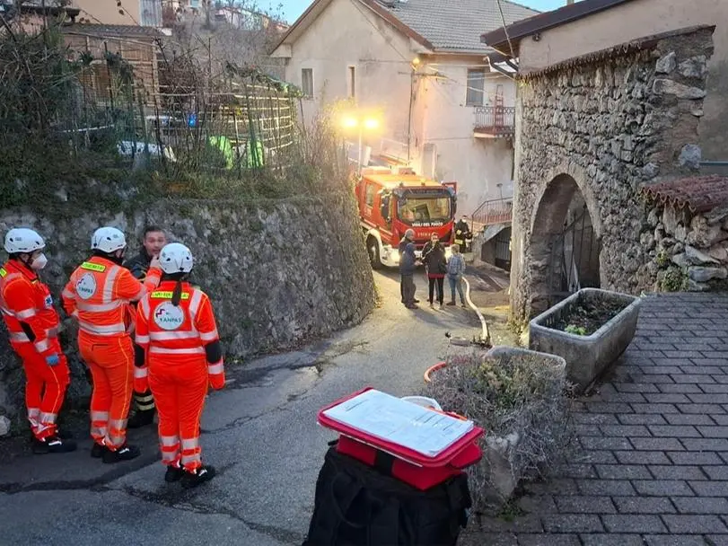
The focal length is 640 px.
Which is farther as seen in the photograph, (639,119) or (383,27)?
(383,27)

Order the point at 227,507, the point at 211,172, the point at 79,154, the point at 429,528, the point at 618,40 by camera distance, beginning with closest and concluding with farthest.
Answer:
the point at 429,528 → the point at 227,507 → the point at 79,154 → the point at 211,172 → the point at 618,40

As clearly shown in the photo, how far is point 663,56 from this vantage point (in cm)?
696

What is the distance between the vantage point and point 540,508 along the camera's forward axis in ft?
11.3

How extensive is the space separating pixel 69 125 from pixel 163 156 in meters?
1.21

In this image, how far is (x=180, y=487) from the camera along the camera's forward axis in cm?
457

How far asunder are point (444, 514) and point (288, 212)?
23.5 feet

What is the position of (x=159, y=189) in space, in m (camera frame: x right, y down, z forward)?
(-2.45, -1.01, 7.64)

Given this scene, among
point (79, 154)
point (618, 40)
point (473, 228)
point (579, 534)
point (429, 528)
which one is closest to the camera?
point (429, 528)

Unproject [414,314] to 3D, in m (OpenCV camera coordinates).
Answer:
(0.97, 0.81, 12.33)

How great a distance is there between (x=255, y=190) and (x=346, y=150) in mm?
4203

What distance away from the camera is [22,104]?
6.64 metres

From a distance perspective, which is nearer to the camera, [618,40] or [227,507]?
[227,507]

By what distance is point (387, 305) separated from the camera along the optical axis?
42.2 ft

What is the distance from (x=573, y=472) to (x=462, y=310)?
9984 mm

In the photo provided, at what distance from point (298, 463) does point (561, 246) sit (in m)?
9.03

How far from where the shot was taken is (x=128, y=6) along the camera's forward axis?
16.5 meters

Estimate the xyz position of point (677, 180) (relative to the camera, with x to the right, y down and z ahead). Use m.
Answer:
(3.46, -1.02, 7.08)

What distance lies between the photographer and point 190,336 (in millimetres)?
4424

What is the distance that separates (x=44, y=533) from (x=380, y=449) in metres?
2.58

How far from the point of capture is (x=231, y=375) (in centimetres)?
720

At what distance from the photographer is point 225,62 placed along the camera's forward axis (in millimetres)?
9029

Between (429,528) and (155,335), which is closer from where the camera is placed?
(429,528)
